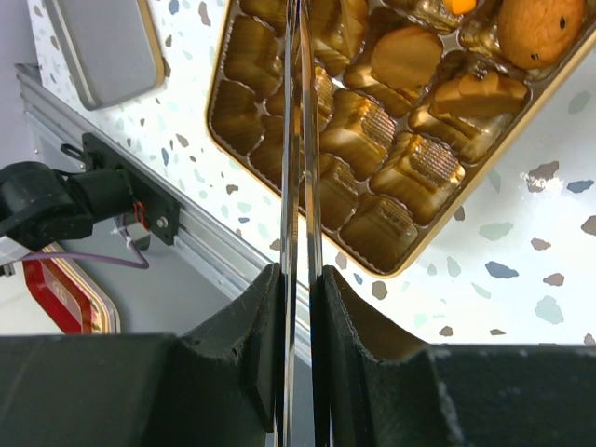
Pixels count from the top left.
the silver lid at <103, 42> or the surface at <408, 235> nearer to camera The surface at <408, 235>.
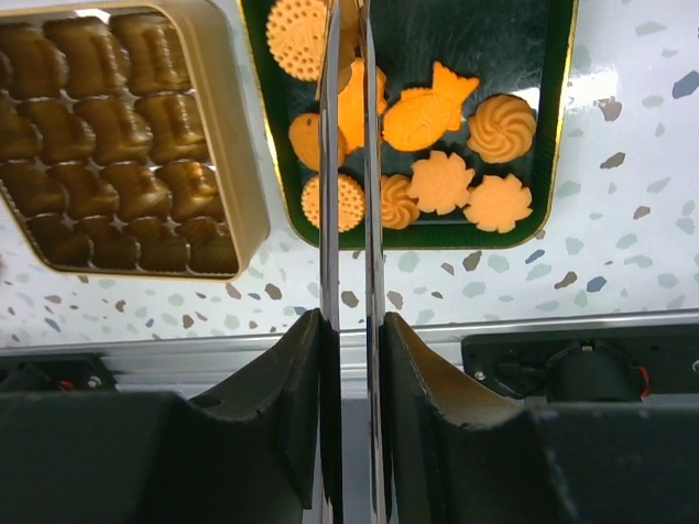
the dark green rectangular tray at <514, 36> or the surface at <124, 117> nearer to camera The dark green rectangular tray at <514, 36>.
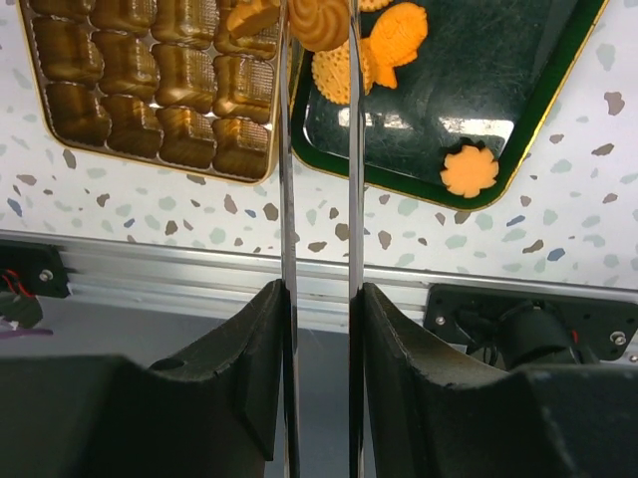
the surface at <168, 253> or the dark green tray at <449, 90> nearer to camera The dark green tray at <449, 90>.
